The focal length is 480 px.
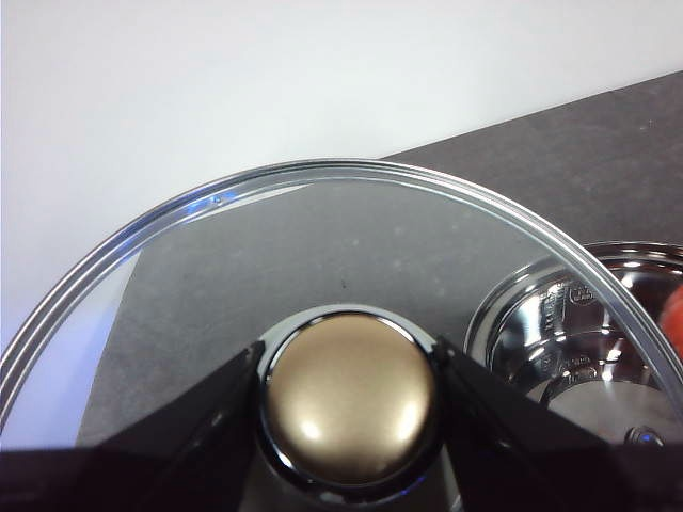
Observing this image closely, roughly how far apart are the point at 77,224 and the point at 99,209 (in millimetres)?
51

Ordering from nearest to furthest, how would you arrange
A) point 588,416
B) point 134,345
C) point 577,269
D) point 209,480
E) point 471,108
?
point 209,480 < point 577,269 < point 588,416 < point 134,345 < point 471,108

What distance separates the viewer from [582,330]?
390 millimetres

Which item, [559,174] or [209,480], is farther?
[559,174]

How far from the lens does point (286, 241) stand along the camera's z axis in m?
0.756

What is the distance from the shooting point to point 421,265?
0.630 metres

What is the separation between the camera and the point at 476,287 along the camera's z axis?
1.901 feet

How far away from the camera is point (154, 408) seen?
0.578 m

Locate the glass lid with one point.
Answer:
(320,228)

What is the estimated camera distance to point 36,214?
81.2 cm

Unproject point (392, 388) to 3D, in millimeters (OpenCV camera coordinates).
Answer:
(9, 27, 100)

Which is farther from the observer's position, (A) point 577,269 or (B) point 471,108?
(B) point 471,108

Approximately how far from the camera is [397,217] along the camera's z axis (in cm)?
73.0

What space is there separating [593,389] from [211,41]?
2.118ft

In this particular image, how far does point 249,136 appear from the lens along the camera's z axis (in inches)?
30.87

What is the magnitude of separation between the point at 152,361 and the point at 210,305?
10.4 cm

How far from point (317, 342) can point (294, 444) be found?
22 mm

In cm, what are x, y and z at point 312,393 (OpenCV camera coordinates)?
(-0.8, 2.8, 10.1)
